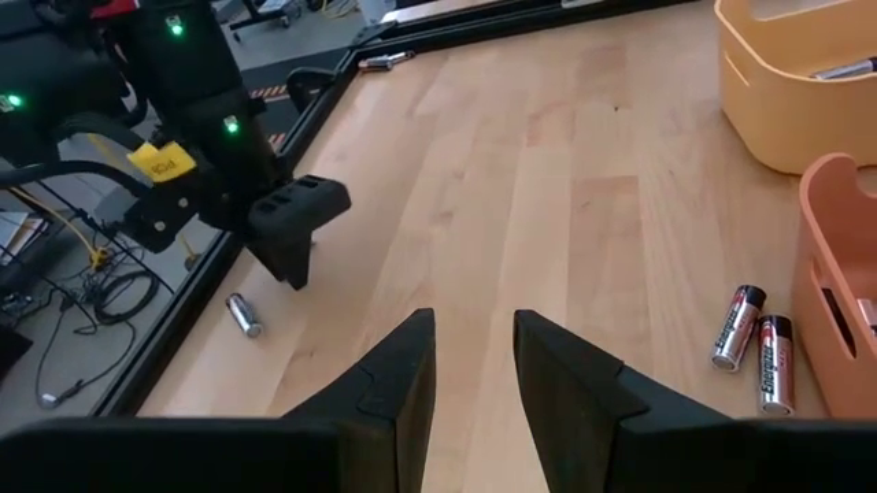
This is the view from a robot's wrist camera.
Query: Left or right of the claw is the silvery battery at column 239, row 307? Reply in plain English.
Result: Aligning the TCP with the silvery battery at column 239, row 307 requires a shift to the left.
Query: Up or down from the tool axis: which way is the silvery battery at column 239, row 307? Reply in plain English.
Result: To aim directly at the silvery battery at column 239, row 307, the end effector must shift, in its own frame, down.
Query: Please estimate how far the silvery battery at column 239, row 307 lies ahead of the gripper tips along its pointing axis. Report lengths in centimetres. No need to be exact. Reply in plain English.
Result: Only counting the approach direction, the silvery battery at column 239, row 307 is forward of the fingertip plane by 22 centimeters.
